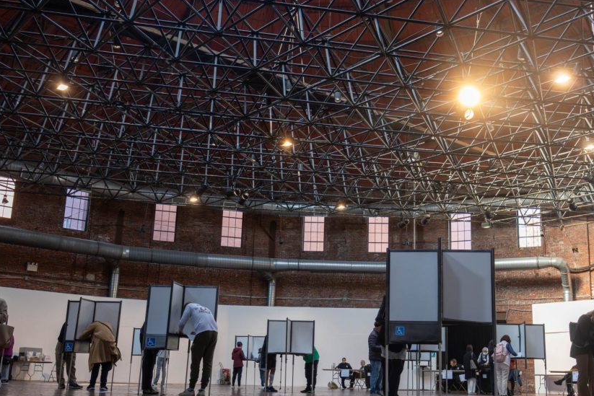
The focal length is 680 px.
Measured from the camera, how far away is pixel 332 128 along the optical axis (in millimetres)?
21282

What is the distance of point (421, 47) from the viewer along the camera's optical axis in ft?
81.2

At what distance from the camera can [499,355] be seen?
17920mm

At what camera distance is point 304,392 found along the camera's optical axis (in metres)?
18.7

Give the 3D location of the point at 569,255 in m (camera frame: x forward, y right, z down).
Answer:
(29.15, 12.04, 2.54)

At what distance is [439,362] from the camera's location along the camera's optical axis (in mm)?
7505

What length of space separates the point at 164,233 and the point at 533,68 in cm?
2038

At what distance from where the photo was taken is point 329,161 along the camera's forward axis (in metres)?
27.6

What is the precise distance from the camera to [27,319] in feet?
85.4

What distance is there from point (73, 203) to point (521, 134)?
63.2 ft

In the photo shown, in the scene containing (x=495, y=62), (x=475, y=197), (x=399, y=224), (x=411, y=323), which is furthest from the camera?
(x=399, y=224)

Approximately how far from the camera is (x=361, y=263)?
30.9m

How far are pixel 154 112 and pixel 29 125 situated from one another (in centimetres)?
761

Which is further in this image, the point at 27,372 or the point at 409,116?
the point at 27,372

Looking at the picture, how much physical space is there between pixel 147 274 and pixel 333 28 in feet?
60.3

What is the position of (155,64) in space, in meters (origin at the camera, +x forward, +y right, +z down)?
(18.77, -3.78, -3.59)

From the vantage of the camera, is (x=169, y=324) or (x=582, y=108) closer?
(x=169, y=324)

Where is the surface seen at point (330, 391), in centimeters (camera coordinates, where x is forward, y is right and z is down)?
(1989, 98, 571)

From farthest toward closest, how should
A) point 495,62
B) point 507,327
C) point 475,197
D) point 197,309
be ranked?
point 475,197 > point 507,327 > point 495,62 > point 197,309

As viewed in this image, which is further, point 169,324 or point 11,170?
point 11,170

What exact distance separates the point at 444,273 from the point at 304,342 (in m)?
11.6

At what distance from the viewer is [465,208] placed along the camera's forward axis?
93.3 feet

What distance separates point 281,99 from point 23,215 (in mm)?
15195
